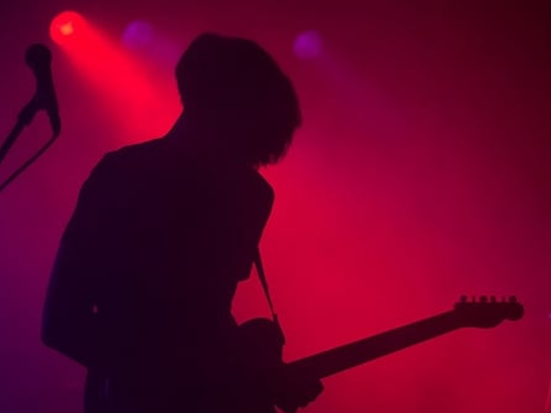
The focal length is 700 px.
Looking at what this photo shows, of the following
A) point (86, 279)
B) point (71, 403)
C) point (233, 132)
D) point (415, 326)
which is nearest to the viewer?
point (86, 279)

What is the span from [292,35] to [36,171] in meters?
2.68

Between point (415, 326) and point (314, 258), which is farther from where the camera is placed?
point (314, 258)

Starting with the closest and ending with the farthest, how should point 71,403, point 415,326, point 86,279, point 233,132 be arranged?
point 86,279
point 233,132
point 415,326
point 71,403

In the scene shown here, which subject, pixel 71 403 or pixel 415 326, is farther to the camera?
pixel 71 403

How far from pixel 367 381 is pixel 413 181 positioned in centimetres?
191

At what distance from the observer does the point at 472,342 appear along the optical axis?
6.35m

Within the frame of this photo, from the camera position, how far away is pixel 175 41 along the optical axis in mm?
6487

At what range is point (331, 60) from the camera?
6.67 m

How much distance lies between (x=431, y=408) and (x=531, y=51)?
3401mm

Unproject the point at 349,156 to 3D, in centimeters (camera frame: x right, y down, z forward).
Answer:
(70, -47, 672)

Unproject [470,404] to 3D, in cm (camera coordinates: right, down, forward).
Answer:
(167, 170, 606)

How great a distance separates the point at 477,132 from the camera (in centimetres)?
672

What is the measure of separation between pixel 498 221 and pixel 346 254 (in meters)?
1.43

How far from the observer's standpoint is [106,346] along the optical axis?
4.34ft

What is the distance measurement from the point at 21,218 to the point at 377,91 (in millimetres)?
3518

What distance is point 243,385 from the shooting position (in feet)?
4.81

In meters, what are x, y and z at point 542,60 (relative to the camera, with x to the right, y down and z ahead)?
(2.49, -1.36, 6.66)

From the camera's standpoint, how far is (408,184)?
671cm

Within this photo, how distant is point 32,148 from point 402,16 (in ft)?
11.9

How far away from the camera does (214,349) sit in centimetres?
142

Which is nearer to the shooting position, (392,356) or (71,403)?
(71,403)

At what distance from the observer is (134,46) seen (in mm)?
6485
